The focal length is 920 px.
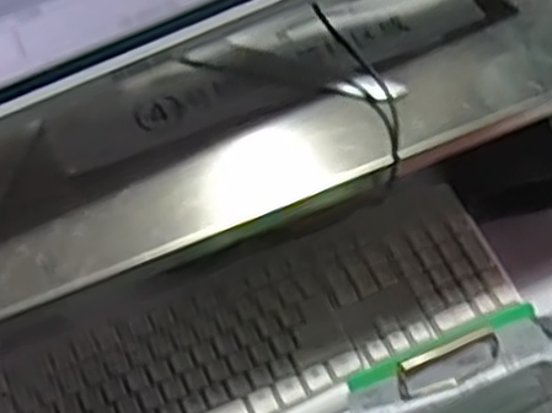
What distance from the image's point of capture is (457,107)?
592 millimetres

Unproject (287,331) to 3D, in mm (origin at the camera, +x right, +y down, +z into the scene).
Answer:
(9, 100, 733)

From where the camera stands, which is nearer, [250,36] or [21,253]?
[21,253]

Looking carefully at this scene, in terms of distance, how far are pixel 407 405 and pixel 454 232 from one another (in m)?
0.267

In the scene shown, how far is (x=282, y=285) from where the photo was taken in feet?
2.471

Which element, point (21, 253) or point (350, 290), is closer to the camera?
point (21, 253)

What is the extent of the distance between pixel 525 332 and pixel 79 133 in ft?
0.987

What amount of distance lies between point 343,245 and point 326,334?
82 millimetres

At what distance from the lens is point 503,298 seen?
74.5 centimetres

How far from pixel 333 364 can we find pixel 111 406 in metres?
0.176

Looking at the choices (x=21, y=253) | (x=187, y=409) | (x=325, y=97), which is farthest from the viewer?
(x=187, y=409)

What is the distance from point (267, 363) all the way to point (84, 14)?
0.349m

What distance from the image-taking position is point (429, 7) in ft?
2.059

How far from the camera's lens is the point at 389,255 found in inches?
30.22

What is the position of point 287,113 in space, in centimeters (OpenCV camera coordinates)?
(0.7, -5.8, 58.7)

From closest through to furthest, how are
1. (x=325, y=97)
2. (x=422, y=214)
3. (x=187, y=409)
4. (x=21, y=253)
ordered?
(x=21, y=253)
(x=325, y=97)
(x=187, y=409)
(x=422, y=214)

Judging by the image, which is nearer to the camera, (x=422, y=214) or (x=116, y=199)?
(x=116, y=199)

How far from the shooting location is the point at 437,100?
591 millimetres

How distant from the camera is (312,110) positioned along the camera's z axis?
0.587 m

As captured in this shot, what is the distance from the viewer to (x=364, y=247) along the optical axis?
2.527 feet

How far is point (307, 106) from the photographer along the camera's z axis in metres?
0.589

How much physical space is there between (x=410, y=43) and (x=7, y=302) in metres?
0.307

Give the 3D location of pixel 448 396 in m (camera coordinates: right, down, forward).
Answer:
(0.104, 0.115, 0.549)
